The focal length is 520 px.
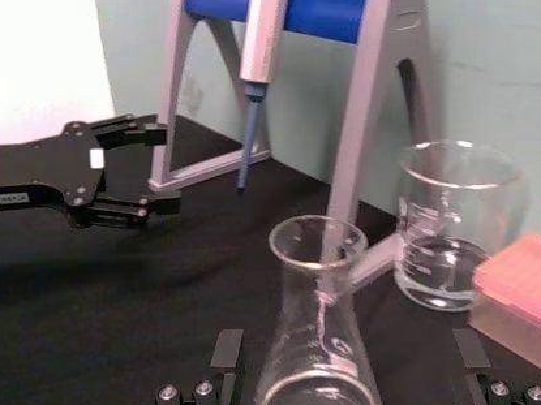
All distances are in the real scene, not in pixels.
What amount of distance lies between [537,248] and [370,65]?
19.7 centimetres

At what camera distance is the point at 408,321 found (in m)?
0.404

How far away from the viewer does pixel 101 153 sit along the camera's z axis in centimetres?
39.4

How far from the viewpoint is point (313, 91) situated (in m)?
0.598

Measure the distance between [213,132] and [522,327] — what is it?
56.0 centimetres

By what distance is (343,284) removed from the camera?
0.233m

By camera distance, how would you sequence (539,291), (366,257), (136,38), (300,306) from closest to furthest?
1. (300,306)
2. (539,291)
3. (366,257)
4. (136,38)

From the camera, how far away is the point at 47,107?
105.9 centimetres

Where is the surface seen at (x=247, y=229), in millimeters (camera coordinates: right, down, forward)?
(-23, 28, 537)

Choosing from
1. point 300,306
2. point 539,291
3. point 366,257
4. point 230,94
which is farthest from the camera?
point 230,94

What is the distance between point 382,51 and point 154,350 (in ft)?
0.899

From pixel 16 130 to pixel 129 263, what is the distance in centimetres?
68.8

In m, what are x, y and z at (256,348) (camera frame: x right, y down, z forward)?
(-0.010, 0.108, 0.387)

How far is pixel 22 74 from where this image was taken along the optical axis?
3.321 ft

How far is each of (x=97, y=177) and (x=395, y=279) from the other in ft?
0.836

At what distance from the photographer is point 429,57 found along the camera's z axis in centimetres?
39.4

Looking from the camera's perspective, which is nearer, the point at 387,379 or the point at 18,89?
the point at 387,379

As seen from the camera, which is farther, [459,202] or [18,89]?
[18,89]

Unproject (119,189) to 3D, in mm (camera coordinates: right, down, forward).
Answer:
(-178, -16, 632)

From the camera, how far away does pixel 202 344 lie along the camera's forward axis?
394 mm

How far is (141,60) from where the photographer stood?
3.112 feet

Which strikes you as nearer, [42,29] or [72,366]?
[72,366]

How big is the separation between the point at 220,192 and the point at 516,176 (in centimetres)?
34.7
